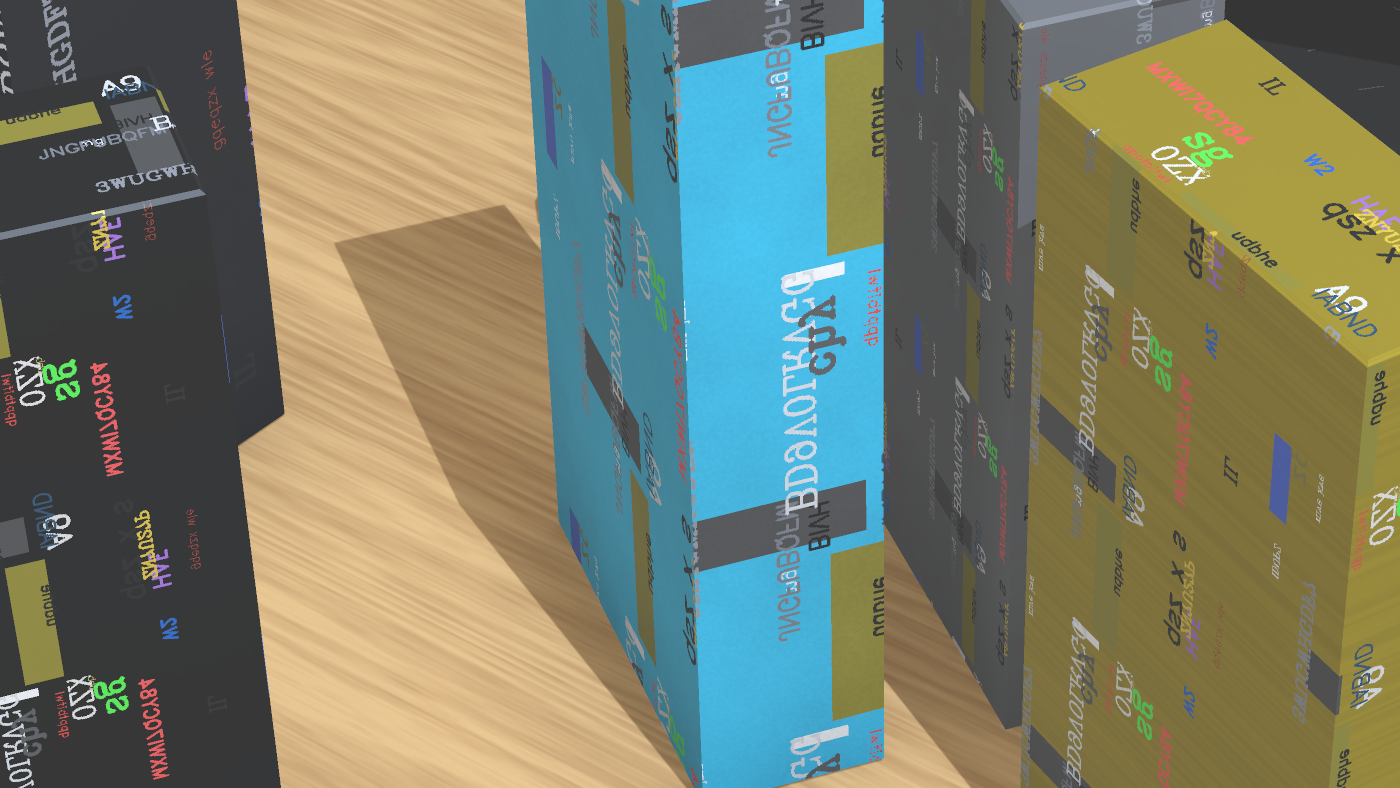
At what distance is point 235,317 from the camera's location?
2.847 feet

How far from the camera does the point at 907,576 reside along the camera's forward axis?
0.847m

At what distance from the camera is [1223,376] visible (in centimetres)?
65.5

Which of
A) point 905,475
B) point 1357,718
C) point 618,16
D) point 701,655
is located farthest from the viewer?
point 905,475

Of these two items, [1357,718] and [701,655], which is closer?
[1357,718]

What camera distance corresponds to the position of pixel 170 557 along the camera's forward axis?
701 mm

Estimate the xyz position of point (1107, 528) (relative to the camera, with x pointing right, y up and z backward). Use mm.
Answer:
(70, -23, -708)

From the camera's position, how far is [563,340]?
32.23 inches

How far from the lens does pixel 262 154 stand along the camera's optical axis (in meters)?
0.973

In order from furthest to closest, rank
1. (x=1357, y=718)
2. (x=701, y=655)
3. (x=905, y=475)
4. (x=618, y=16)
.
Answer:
(x=905, y=475), (x=701, y=655), (x=618, y=16), (x=1357, y=718)

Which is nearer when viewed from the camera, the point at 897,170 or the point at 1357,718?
the point at 1357,718

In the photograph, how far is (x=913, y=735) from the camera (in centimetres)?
81.0

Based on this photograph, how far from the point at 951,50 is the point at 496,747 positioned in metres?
0.170

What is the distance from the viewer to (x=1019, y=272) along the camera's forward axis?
74.0cm

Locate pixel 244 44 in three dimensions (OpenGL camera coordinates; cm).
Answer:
(-11.2, 8.6, -101.0)

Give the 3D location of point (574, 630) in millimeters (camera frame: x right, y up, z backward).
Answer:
(-26, -48, -837)

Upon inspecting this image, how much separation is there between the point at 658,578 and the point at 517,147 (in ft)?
0.690

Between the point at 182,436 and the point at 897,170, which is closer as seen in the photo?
the point at 182,436

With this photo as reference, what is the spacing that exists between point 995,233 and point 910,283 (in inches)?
2.32

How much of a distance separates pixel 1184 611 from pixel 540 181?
17.7 centimetres

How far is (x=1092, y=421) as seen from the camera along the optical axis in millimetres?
700

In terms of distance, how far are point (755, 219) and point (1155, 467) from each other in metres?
0.084

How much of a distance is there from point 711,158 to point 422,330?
22.6 cm
